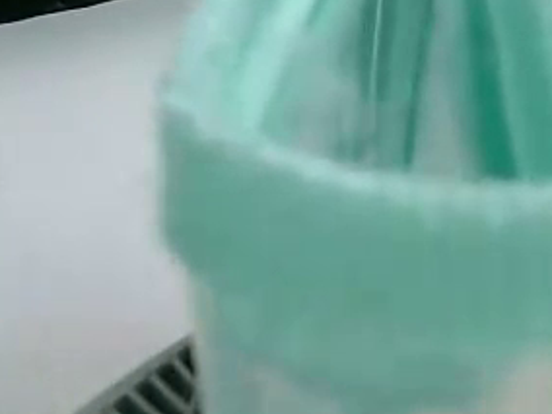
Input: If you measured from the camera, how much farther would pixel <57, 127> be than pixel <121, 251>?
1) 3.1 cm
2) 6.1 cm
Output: 2
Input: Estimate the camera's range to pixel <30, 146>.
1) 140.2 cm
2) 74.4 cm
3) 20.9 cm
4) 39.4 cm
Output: 4
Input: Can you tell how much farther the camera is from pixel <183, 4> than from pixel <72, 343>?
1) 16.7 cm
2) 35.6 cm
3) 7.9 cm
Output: 1
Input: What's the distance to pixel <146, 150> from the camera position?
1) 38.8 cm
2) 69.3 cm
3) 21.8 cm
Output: 1
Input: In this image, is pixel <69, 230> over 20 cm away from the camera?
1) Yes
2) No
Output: 1
